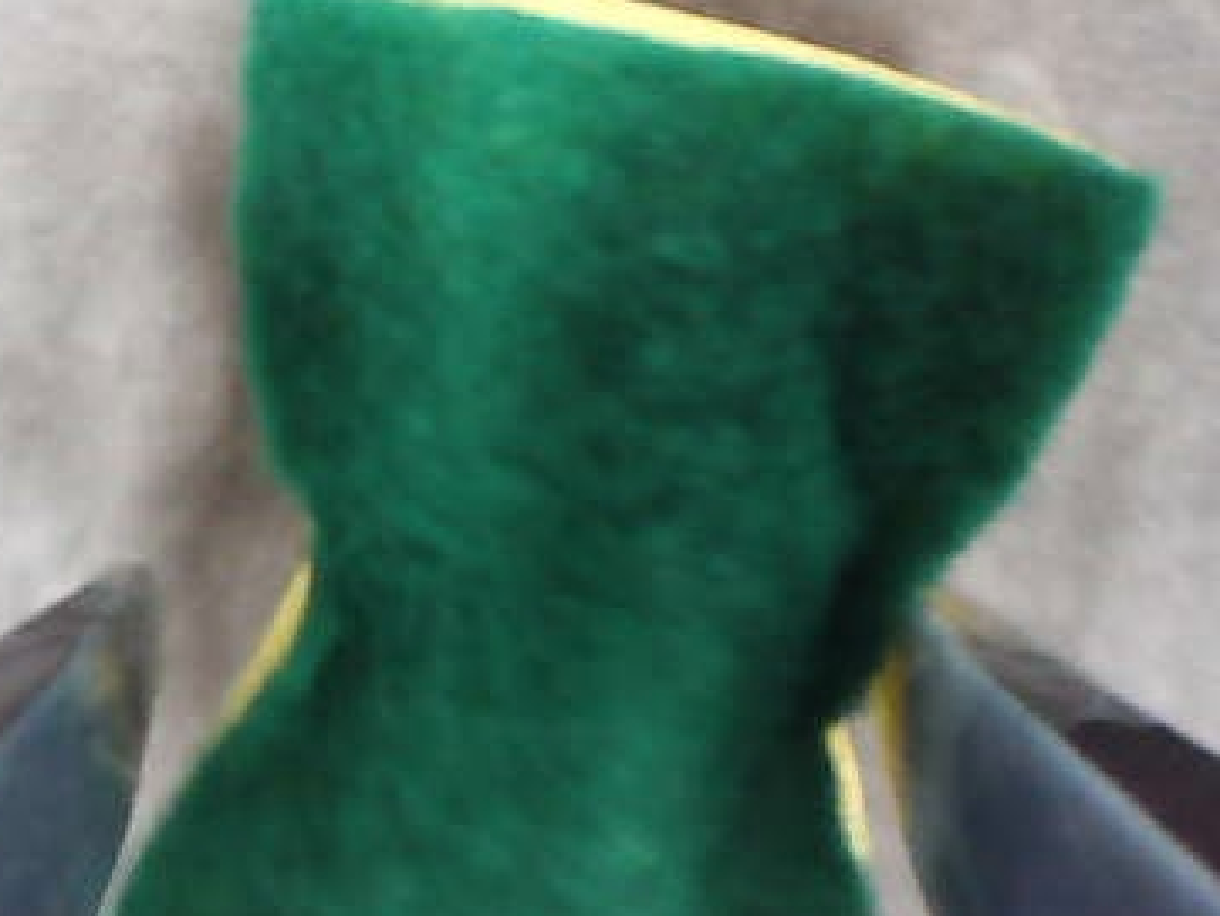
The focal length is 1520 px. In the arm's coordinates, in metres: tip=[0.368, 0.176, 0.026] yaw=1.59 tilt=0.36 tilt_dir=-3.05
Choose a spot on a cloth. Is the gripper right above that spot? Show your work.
Cloth: at (593, 620)
Where the gripper would land: (515, 600)
Error right in the image ≈ 0.006 m
Error up in the image ≈ 0.003 m
Image right, in the arm's axes = (cos(yaw), sin(yaw)) = (cos(1.59), sin(1.59)) = (-0.019, 1.000)
Image up, in the arm's axes = (-sin(yaw), cos(yaw)) = (-1.000, -0.019)
Move = error right × image right + error up × image up = 0.006 × (-0.019, 1.000) + 0.003 × (-1.000, -0.019) = (-0.003, 0.006) m
New position = tip + move = (0.368, 0.176) + (-0.003, 0.006) = (0.365, 0.182) m
Distance to move = √((-0.003)² + 0.006²) = 0.007 m
Lined up (within 0.02 m)? 0.007 < 0.02, so yes
